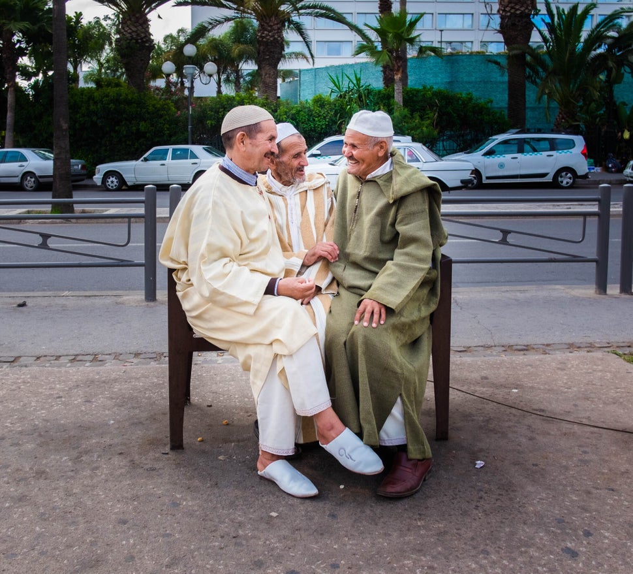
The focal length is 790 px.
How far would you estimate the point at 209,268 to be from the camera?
3514 millimetres

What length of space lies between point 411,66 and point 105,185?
16958mm

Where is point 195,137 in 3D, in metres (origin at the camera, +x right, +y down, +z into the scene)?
(-4.80, -5.92, 31.47)

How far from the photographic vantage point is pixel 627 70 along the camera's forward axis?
33.1 metres

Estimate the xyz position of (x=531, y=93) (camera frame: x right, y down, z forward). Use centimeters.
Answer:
(956, -859, 3531)

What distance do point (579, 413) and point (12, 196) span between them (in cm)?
2166

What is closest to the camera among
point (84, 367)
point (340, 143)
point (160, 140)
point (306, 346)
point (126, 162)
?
point (306, 346)

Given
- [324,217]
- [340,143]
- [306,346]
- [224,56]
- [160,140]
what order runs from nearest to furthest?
[306,346], [324,217], [340,143], [160,140], [224,56]

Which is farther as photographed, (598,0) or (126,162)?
(598,0)

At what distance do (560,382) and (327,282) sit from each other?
1.77 m

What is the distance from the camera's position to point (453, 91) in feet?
116

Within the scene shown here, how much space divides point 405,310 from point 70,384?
2.25 metres

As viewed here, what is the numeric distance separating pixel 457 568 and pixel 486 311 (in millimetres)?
4201

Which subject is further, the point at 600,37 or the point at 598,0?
the point at 598,0

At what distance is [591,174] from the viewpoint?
97.0 ft

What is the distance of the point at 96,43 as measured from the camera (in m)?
51.2

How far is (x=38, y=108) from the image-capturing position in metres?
30.7

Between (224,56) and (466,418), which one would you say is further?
(224,56)

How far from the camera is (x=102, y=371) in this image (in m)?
5.01

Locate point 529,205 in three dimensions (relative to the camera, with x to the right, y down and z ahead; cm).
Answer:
(465, -178, 1731)

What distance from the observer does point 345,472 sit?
3590mm

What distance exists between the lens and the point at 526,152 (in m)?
23.9

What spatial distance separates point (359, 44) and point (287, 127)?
87.5ft
